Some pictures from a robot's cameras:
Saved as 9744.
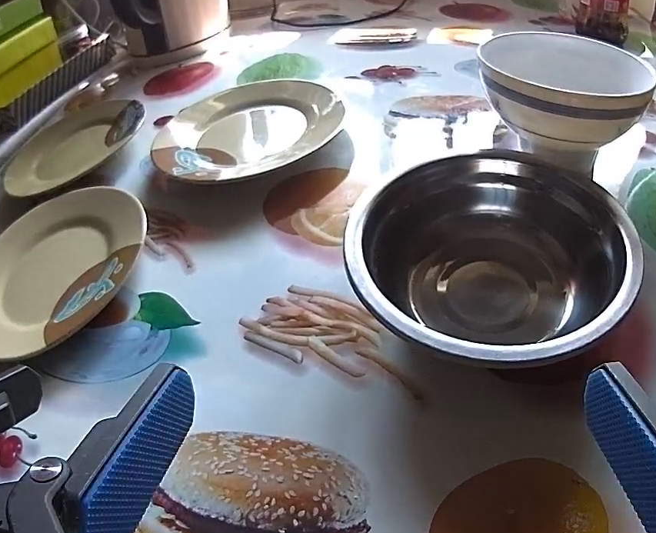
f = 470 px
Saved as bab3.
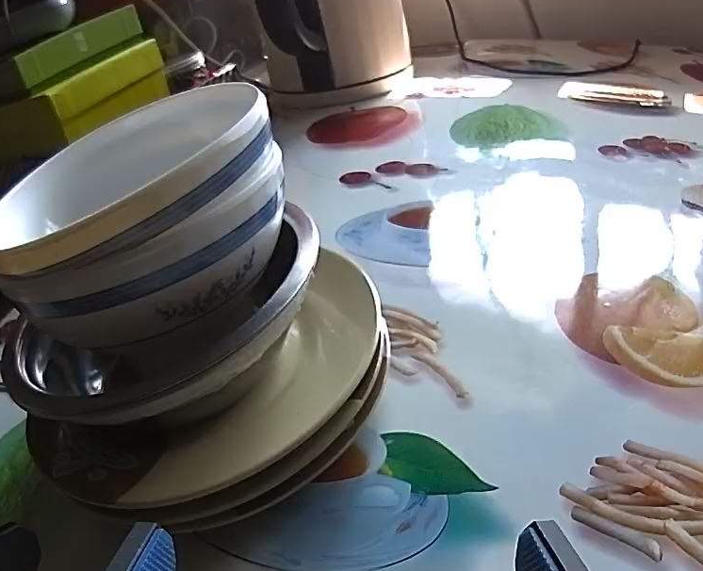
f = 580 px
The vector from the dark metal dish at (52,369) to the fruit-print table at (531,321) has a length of 19.3 cm.
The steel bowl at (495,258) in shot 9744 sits 22.3 cm from the camera.
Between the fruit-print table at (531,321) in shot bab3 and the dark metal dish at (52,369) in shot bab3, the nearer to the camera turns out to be the dark metal dish.
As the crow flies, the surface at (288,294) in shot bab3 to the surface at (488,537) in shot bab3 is 9.8 cm.
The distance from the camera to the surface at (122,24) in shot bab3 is 54.1 cm.
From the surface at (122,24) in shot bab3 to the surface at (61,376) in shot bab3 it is 48.8 cm.
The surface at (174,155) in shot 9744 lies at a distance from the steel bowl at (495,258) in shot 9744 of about 22.7 cm.
